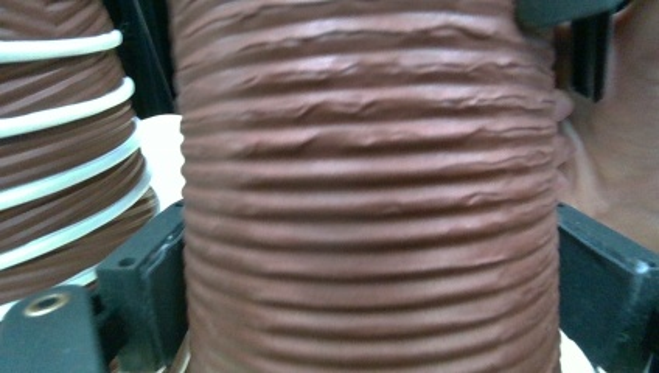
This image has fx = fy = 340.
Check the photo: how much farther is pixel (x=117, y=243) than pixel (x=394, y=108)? 2.2 inches.
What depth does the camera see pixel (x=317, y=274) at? 2.0 inches.
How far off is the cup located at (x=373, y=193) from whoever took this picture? 1.9 inches.
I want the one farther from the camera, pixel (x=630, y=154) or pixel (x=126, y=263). Pixel (x=630, y=154).
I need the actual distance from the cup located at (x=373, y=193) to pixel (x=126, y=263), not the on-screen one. 1.9 inches.
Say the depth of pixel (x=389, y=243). 2.0 inches.
